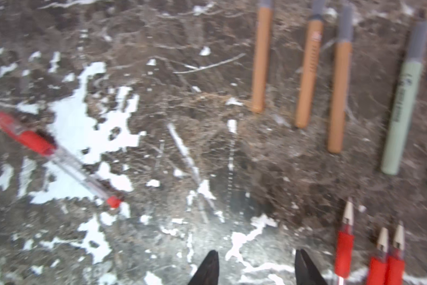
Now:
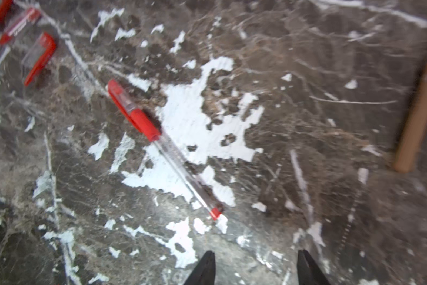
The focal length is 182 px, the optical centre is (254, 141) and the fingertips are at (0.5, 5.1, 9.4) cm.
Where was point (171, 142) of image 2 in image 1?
[67, 152]
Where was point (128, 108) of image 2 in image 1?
[17, 132]
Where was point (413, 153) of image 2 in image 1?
[261, 92]
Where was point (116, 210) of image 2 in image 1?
[31, 230]
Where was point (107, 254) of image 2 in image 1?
[31, 274]
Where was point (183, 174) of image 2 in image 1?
[81, 177]
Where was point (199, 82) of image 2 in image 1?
[80, 91]
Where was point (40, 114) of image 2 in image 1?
out of view
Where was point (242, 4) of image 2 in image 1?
[102, 12]
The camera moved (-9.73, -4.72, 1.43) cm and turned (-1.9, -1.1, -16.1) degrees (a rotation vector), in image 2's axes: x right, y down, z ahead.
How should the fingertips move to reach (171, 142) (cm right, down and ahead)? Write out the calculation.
In image 1: (67, 152)
Lens distortion: small
With the camera's turn undone = (67, 152) rotated by (1.9, 1.1, 16.1) degrees = (78, 95)
Disparity in x = 78 - 171 = -93 px
Pixels from centre = 78 - 254 = -176 px
Depth = (focal length * move right - pixels from centre * move ahead) / disparity = (182 * (-9.73) - (-176) * 1.43) / (-93) = (-1770.86 - (-251.68)) / (-93) = -1519.18 / (-93) = 16.3 cm
Right of the camera = (x - centre x) * depth / focal length = (171 - 254) * 16.3 / 182 = -7.4 cm
Down from the camera = (y - centre y) * depth / focal length = (142 - 141) * 16.3 / 182 = 0.1 cm
Offset = (right, down, depth) - fingertips = (-7.4, 0.1, 16.3) - (0.5, 5.1, 9.4) = (-7.9, -5.0, 6.9) cm
Between the fingers? no
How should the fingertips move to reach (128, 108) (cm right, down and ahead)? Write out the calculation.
In image 1: (17, 132)
Lens distortion: small
With the camera's turn undone = (17, 132) rotated by (1.9, 1.1, 16.1) degrees = (37, 62)
Disparity in x = 37 - 128 = -91 px
Pixels from centre = 37 - 254 = -217 px
Depth = (focal length * move right - pixels from centre * move ahead) / disparity = (182 * (-9.73) - (-217) * 1.43) / (-91) = (-1770.86 - (-310.31)) / (-91) = -1460.55 / (-91) = 16.1 cm
Right of the camera: about -11.2 cm
Down from the camera: about -2.7 cm
Offset = (right, down, depth) - fingertips = (-11.2, -2.7, 16.1) - (0.5, 5.1, 9.4) = (-11.7, -7.8, 6.7) cm
Between the fingers? no
